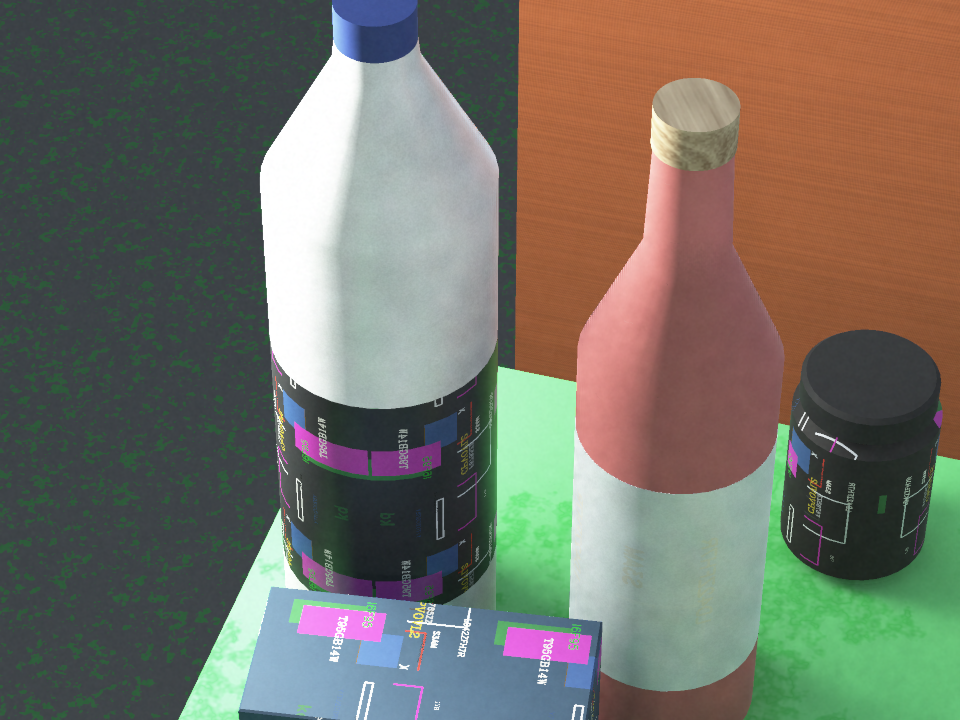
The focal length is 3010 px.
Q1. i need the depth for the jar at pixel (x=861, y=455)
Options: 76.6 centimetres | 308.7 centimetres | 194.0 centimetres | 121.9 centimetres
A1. 121.9 centimetres

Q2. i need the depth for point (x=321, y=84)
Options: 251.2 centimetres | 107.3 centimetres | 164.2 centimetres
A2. 107.3 centimetres

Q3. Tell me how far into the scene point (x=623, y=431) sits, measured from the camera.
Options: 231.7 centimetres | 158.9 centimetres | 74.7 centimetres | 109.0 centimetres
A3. 109.0 centimetres

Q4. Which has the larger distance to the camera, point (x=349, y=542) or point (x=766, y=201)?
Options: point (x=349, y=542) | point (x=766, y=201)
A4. point (x=766, y=201)

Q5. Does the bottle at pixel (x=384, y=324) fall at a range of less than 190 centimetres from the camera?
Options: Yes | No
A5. Yes

